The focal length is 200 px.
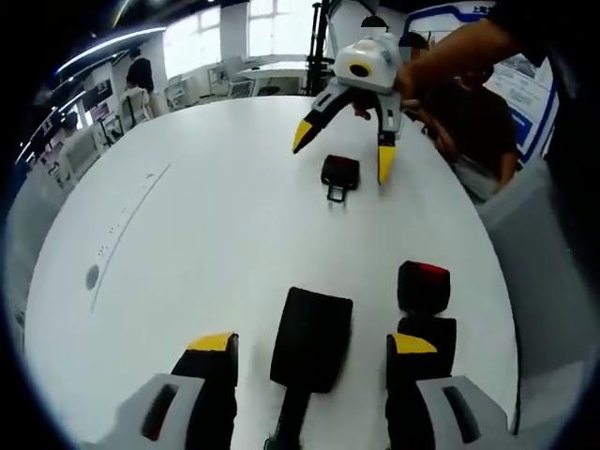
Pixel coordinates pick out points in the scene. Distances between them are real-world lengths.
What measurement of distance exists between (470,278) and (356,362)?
0.580 ft

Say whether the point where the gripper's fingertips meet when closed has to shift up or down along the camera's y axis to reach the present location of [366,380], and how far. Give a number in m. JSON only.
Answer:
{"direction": "down", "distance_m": 0.056}

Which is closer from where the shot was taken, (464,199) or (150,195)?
(150,195)

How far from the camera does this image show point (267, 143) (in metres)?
0.32

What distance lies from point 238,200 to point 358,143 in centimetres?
25.0

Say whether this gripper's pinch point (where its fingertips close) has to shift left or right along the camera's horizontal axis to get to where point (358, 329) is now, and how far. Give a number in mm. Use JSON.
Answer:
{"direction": "right", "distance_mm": 39}

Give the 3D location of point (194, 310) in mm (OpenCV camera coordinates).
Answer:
(-107, 65, 155)

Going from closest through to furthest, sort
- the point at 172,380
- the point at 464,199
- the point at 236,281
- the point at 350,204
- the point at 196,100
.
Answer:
1. the point at 172,380
2. the point at 236,281
3. the point at 350,204
4. the point at 464,199
5. the point at 196,100

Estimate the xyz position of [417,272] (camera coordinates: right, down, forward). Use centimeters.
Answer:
(9.7, 2.8, 15.8)

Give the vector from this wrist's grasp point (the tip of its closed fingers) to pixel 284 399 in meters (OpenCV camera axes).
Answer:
(-0.022, 0.061, -0.002)

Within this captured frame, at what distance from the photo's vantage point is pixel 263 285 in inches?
6.91

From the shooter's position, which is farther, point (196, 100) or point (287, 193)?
point (196, 100)

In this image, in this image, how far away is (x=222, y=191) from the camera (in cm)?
24.4

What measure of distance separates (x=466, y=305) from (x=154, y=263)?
0.36 meters

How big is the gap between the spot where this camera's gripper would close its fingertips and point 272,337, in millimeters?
53

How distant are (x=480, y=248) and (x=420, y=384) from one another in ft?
0.88

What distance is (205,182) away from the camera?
257mm

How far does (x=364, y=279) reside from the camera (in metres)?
0.18

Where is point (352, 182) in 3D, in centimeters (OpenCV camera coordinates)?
(5.7, -7.6, 24.5)

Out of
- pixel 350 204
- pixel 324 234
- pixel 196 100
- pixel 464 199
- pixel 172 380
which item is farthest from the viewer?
pixel 196 100

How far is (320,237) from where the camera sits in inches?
8.21

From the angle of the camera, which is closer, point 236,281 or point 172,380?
point 172,380

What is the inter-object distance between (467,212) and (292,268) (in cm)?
30.2

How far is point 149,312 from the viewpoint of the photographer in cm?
14.6

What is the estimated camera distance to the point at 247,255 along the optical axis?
0.19m

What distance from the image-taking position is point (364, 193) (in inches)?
9.99

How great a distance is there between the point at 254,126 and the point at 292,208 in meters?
0.28
